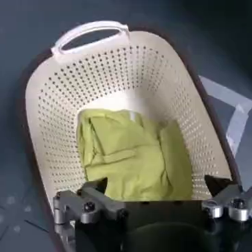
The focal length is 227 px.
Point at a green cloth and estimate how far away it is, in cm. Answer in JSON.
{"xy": [131, 154], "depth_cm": 53.8}
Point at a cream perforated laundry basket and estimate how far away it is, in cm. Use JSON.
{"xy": [128, 76], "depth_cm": 56.0}
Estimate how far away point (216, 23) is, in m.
0.699
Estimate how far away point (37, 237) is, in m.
0.535
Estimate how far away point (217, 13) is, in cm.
70.8
